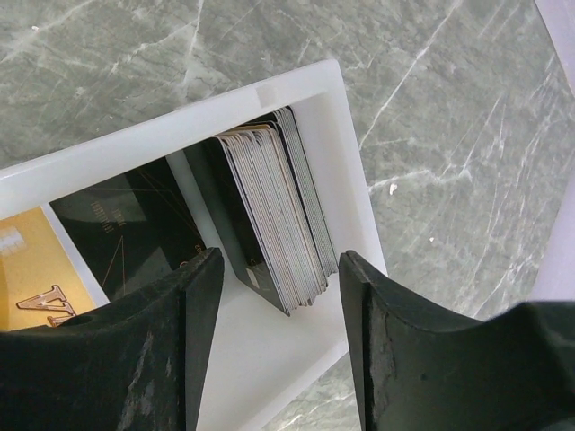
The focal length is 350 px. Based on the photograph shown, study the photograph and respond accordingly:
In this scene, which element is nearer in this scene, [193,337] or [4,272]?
[193,337]

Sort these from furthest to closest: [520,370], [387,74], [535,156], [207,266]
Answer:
[535,156] > [387,74] > [207,266] > [520,370]

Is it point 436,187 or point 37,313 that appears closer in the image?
point 37,313

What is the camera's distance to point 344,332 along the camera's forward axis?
0.528ft

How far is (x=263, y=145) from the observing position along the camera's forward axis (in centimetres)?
14.5

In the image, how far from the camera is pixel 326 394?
0.272m

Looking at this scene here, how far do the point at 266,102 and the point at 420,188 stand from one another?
21.9 centimetres

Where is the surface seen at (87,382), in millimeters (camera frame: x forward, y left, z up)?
(56, 33, -27)

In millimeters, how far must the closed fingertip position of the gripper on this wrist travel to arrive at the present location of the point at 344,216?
35

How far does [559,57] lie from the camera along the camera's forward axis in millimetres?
417

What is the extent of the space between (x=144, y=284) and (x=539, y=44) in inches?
18.10

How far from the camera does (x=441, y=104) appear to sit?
30.0cm

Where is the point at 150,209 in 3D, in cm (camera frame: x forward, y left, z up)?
(16.6, 6.8, 0.2)

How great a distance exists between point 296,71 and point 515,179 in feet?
1.227

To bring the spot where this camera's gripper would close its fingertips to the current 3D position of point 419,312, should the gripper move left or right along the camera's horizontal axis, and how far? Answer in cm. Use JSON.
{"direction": "right", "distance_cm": 3.0}

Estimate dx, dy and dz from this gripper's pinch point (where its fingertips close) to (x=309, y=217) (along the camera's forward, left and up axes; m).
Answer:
(0.013, -0.010, 0.015)

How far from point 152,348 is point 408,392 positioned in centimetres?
5.4

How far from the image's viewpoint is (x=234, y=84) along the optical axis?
0.629ft

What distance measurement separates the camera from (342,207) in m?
0.164

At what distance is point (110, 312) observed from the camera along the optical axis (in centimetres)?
8.5

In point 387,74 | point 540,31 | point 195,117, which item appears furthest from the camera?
point 540,31

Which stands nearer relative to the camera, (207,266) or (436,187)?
(207,266)

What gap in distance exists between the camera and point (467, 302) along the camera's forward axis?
0.380 m

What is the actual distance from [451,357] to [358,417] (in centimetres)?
29.5

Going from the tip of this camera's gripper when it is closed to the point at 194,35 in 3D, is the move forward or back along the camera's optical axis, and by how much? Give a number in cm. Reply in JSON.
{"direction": "forward", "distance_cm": 2.7}

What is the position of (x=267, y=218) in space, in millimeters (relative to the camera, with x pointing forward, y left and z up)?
(150, 11, -2)

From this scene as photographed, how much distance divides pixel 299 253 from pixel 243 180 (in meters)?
0.045
